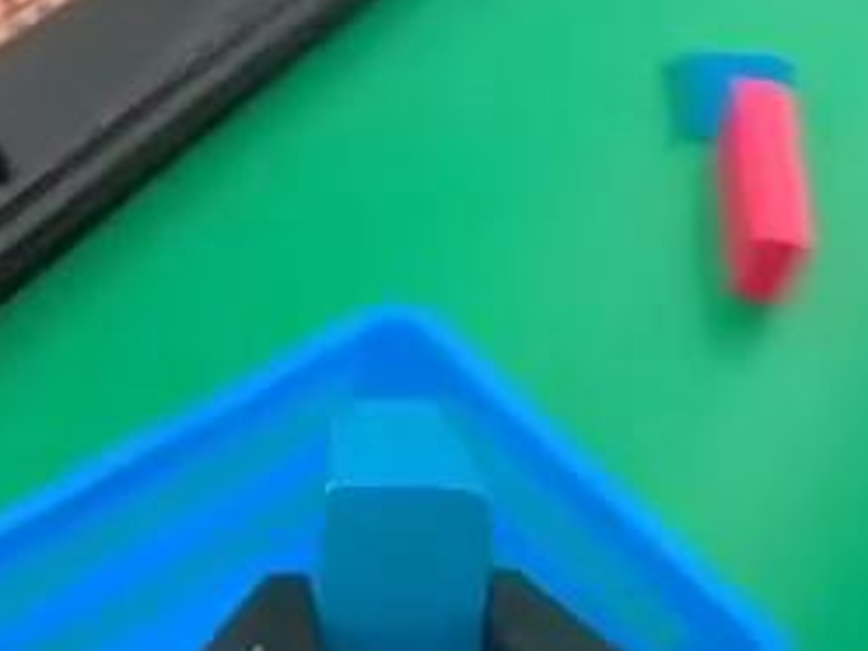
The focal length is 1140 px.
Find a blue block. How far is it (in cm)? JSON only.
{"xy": [404, 565], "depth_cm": 9.1}
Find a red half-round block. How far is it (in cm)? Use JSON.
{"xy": [754, 152], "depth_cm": 33.0}
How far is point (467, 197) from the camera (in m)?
0.352
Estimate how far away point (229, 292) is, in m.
0.328
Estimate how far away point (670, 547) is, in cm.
21.4
